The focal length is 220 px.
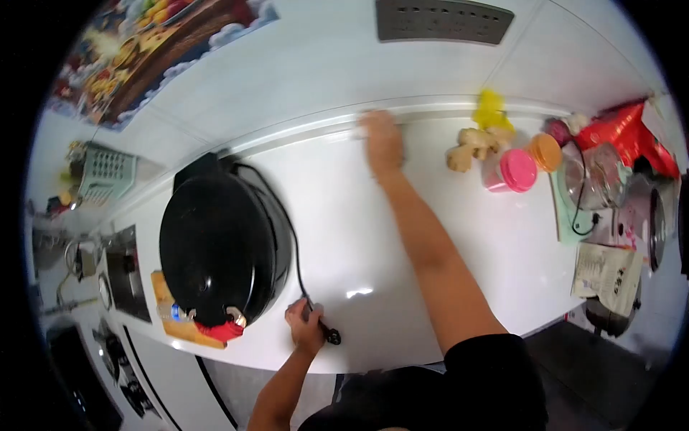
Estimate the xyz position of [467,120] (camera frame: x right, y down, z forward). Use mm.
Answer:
(261, -250, 447)

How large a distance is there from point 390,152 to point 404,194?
0.088 meters

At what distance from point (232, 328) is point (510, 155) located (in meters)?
0.609

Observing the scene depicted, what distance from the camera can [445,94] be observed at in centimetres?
40.3

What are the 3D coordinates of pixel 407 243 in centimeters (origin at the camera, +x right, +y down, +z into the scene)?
(8.2, 3.4, 36.9)

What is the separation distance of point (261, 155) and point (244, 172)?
65 millimetres

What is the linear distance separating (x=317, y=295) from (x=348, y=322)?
9.3 centimetres

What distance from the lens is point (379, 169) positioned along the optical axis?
415mm

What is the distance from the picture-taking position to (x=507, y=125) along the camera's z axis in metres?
0.415

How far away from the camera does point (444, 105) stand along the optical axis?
0.395 m

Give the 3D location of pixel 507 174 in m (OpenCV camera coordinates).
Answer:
(0.260, -0.086, 0.318)

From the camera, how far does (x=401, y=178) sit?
1.320 feet

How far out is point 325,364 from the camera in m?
0.445

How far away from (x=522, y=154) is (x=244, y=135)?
1.893 ft

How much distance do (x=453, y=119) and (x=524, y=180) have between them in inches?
9.12

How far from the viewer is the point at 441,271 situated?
30.8 cm

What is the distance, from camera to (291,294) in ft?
1.554

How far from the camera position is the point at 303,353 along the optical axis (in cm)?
43.1
